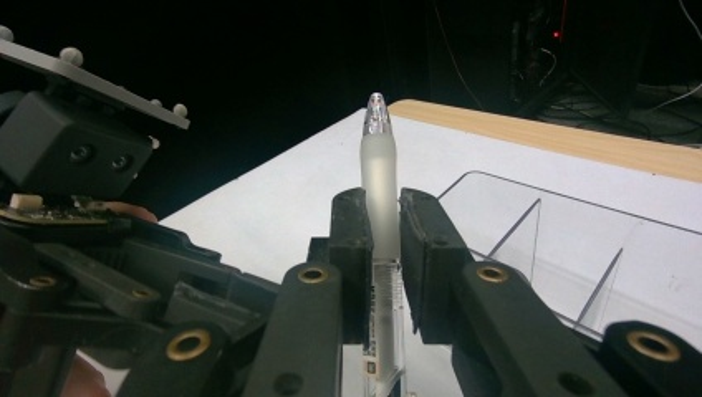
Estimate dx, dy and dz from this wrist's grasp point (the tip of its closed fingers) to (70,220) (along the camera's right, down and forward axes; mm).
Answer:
(-113, 0, 20)

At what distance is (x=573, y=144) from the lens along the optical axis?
16.59 inches

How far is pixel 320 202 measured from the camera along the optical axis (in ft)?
1.33

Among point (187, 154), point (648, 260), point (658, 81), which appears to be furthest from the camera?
point (658, 81)

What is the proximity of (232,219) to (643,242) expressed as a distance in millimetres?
369

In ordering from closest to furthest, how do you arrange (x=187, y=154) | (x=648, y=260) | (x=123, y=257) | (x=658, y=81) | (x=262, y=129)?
(x=123, y=257), (x=648, y=260), (x=187, y=154), (x=262, y=129), (x=658, y=81)

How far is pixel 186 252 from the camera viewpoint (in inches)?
6.35

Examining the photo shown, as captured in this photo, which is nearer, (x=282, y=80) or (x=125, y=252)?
(x=125, y=252)

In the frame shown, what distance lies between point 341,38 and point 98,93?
1.42m

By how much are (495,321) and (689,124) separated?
1.82 meters

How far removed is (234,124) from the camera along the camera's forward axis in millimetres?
1201

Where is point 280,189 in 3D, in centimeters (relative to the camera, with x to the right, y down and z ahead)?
(-8.5, -1.2, 44.6)

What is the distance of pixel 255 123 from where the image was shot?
49.37 inches

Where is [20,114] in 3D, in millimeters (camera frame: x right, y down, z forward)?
(-110, -28, 119)

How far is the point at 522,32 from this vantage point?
154.4 centimetres

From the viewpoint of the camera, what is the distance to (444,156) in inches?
16.79

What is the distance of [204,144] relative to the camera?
3.751 feet

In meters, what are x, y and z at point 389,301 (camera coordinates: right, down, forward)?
(0.010, 0.025, 0.087)

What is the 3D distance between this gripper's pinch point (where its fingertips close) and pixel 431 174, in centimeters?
30.4

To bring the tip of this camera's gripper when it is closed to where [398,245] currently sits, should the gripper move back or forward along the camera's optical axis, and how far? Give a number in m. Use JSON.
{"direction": "back", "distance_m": 0.020}

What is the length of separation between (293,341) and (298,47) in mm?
1385

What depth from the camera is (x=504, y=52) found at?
137.0 cm

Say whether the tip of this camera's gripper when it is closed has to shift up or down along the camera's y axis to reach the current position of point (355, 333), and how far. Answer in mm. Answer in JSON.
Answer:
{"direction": "down", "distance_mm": 20}

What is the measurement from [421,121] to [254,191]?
0.903 feet

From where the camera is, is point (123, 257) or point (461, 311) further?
point (123, 257)

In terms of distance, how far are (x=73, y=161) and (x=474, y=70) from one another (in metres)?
1.53

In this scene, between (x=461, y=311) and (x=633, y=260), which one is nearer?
(x=461, y=311)
